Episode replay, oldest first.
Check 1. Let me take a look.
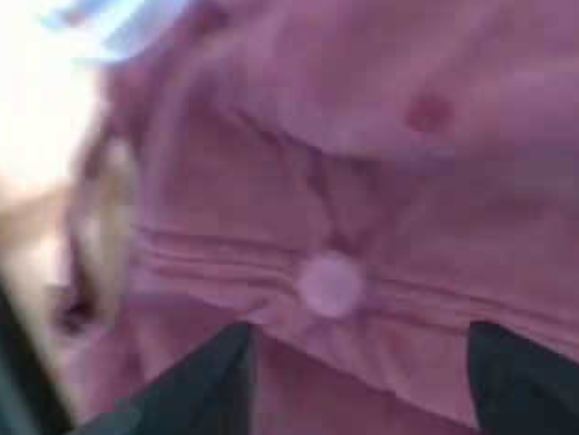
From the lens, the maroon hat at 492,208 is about 5 inches away.
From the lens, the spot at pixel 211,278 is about 6 inches away.
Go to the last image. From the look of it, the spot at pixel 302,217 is 6 inches from the camera.
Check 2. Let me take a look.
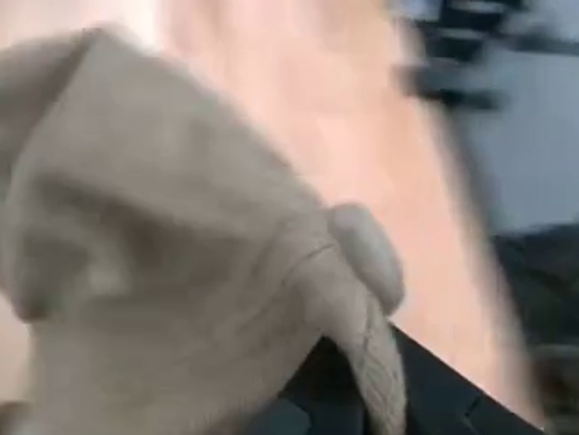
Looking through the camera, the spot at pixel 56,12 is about 16 inches away.
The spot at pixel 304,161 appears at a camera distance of 16 inches.
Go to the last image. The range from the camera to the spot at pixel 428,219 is 16 inches.
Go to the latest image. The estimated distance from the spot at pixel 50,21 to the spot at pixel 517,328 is 15 inches.
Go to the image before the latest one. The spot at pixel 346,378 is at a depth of 6 inches.
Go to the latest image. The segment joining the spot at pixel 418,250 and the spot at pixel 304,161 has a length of 4 inches.
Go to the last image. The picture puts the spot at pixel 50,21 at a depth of 16 inches.
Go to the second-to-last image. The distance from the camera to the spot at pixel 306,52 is 5 inches.
